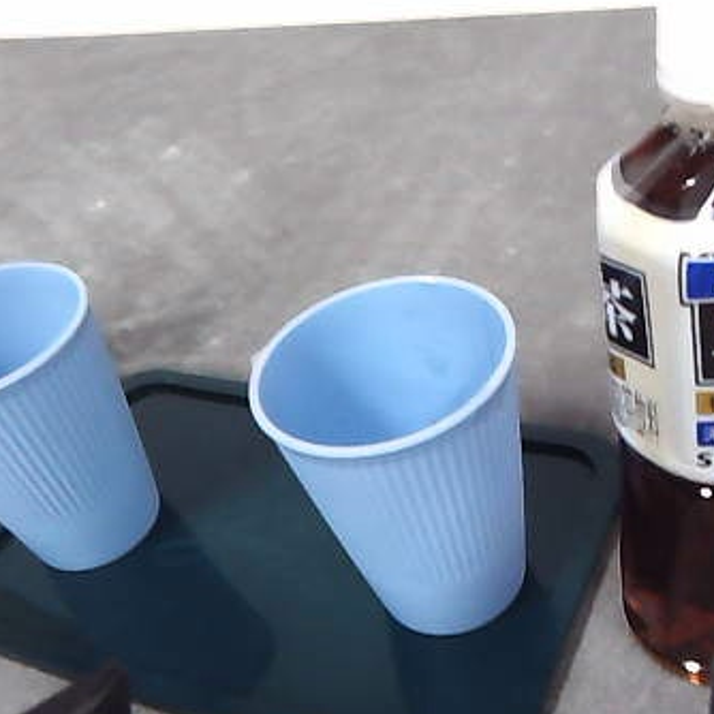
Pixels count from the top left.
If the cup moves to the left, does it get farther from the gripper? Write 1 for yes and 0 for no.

1

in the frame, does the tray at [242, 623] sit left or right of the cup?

left

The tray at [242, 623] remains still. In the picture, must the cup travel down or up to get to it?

down

